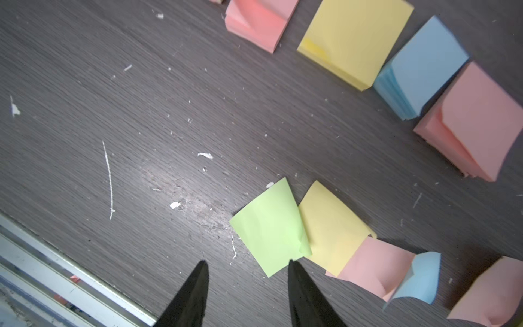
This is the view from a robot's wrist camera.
1. Would the loose green paper page at 269,226 remain out ahead of the end effector after it moves 2 inches forward?
Yep
2. Does the ray from the fingers go within 1 inch of the loose green paper page at 269,226?
Nope
